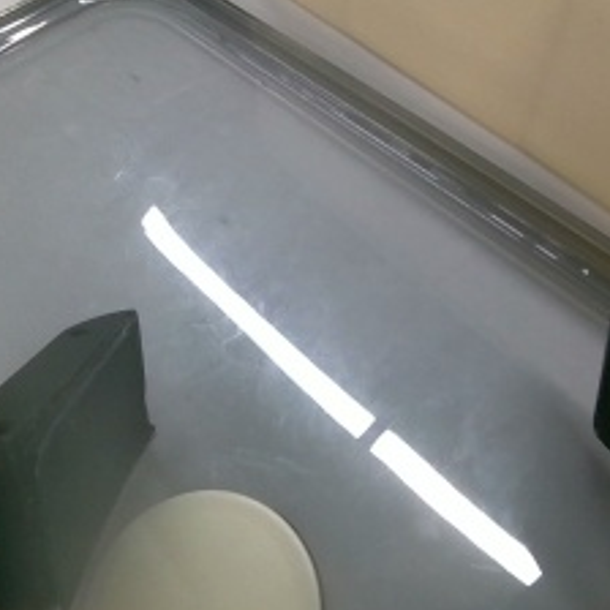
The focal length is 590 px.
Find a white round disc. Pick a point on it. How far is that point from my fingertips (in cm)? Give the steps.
Where the fingertips would meet: pixel (367, 341), depth ~ 11.2 cm
White round disc: pixel (211, 567), depth ~ 9.2 cm
Forward = object depth - fingertip depth = 9.2 - 11.2 = -2.0 cm
Right of the fingertips ~ -2.6 cm
Down from the fingertips ~ 3.4 cm
Straight-line distance = sqrt(forward**2 + right**2 + down**2) = sqrt((-2.0)**2 + (-2.6)**2 + 3.4**2) = 4.7 cm
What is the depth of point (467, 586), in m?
0.094
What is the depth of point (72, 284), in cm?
12.2
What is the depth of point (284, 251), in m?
0.126
